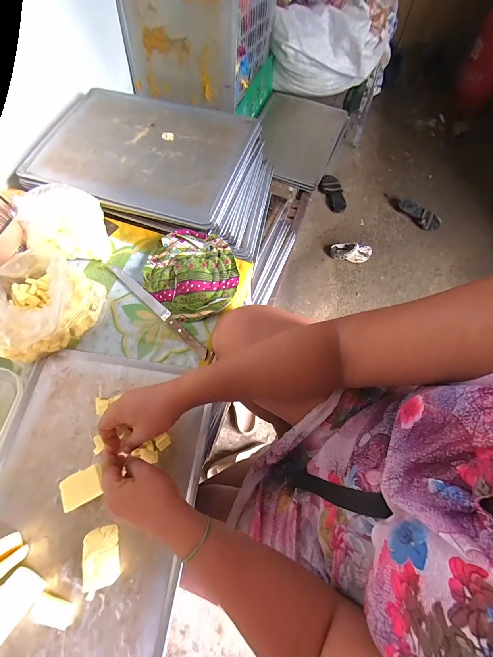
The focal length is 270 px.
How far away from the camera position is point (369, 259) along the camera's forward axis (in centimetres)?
140.5

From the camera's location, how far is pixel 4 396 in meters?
0.470

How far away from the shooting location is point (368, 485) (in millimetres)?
295

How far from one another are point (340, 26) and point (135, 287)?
4.307 ft

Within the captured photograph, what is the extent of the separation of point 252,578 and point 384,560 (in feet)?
0.483

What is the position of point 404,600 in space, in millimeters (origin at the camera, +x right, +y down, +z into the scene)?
(119, 205, 201)

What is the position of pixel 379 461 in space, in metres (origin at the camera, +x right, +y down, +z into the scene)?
(0.153, 0.153, 0.306)

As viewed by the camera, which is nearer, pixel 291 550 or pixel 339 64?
pixel 291 550

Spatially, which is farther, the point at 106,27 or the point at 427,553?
the point at 106,27

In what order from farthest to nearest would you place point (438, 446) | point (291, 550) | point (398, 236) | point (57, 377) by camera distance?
point (398, 236)
point (57, 377)
point (291, 550)
point (438, 446)

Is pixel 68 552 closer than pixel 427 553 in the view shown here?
No

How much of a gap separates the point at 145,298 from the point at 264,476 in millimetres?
398

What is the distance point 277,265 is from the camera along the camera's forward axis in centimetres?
86.6

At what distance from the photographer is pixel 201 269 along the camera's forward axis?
20.32 inches

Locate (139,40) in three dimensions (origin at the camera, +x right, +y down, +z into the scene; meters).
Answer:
(-0.321, -0.867, 0.799)

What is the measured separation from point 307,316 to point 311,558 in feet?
3.532

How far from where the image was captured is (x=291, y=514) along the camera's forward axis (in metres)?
0.422

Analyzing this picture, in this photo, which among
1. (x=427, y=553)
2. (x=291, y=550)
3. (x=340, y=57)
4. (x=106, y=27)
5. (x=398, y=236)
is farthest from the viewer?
(x=398, y=236)

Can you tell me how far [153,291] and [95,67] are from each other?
0.781m

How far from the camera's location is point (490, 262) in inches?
52.48

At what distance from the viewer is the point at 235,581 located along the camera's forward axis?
28.6 cm

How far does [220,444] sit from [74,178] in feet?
3.377

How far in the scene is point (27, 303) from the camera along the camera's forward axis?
1.573 feet
